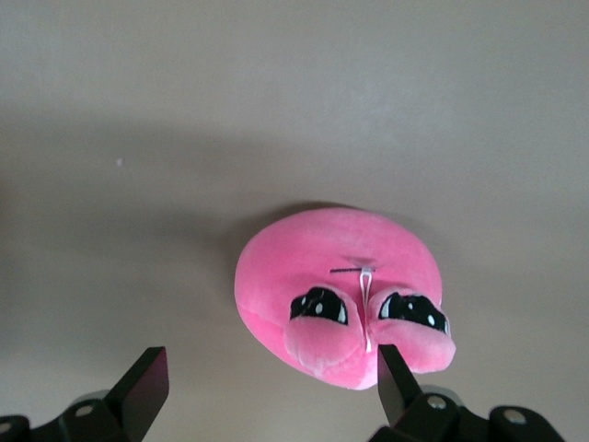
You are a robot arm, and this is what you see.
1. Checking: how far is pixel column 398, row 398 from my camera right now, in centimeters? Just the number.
12
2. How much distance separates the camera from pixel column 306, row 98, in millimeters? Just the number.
346
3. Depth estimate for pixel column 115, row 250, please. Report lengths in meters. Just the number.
0.39
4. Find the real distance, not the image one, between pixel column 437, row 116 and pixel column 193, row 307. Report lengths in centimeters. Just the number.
33
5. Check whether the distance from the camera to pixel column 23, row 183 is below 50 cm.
yes
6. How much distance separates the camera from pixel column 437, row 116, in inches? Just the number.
14
